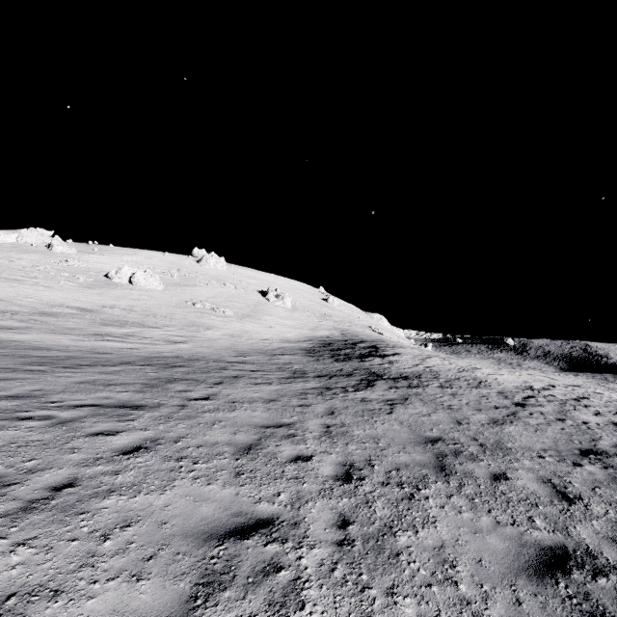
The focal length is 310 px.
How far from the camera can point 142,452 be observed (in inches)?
230

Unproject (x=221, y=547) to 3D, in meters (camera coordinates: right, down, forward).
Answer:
(-1.06, 2.90, 3.75)

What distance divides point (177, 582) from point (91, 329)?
25748 millimetres

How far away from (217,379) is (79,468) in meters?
8.07

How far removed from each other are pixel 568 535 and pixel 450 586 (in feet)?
8.45

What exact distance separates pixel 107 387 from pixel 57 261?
159ft

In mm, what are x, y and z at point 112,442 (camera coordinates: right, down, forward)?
(-3865, 2650, 6078)

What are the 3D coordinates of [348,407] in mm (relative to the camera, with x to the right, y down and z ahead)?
(1402, 3463, 10812)

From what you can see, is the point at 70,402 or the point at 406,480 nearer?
the point at 406,480

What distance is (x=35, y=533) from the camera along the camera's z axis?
141 inches

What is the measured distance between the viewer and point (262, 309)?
51844mm

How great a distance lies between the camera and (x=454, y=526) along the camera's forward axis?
4633 millimetres

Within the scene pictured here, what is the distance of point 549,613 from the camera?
3305mm

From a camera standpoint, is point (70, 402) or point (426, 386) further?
point (426, 386)

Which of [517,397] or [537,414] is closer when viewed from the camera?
[537,414]

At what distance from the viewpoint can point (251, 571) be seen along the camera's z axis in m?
3.45

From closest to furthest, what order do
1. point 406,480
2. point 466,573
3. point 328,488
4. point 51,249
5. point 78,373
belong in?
point 466,573 → point 328,488 → point 406,480 → point 78,373 → point 51,249

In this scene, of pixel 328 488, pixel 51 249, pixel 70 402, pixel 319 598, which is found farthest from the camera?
pixel 51 249

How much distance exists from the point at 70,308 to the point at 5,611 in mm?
32366

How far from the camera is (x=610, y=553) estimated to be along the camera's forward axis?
434 centimetres

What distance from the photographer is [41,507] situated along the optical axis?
4.03 metres

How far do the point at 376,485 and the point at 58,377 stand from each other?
10781 millimetres

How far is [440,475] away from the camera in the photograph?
6246 mm
